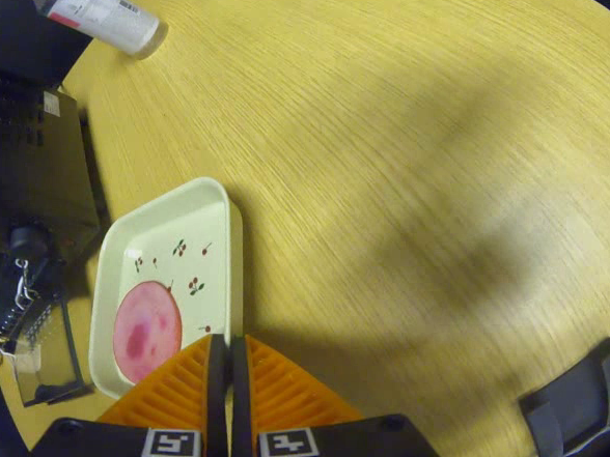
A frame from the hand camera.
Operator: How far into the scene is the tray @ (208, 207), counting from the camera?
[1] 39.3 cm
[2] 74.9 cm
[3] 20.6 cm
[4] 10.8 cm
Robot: [3]
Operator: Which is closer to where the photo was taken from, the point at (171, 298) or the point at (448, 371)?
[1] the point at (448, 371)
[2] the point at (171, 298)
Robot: [1]
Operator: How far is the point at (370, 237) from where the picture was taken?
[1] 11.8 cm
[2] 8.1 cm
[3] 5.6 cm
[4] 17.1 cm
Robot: [4]
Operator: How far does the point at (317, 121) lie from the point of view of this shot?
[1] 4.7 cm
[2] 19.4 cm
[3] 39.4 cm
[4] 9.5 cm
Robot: [2]
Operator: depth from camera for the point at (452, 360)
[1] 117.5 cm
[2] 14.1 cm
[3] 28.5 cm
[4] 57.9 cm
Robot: [2]
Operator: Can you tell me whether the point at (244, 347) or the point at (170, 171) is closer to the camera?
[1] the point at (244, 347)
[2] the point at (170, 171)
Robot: [1]
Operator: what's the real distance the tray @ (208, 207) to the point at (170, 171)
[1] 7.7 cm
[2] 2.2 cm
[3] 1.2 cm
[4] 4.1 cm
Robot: [1]
